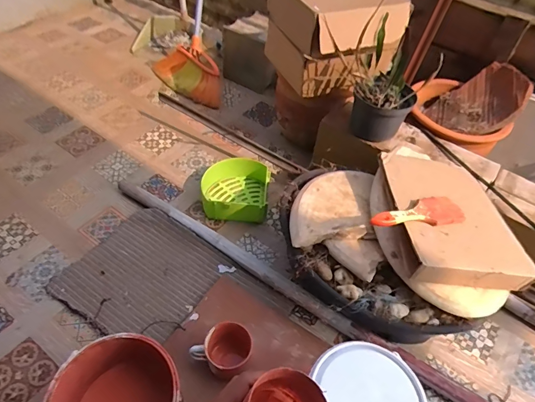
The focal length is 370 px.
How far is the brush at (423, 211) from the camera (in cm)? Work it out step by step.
Edges: (370, 219), (464, 218)
Actual size parallel to the image plane: about 17.7 cm
Apparent size = sqrt((464 - 370)^2 + (219 - 218)^2) = 94 px
Depth = focal length * actual size / apparent size = 370 * 17.7 / 94 = 69.7 cm
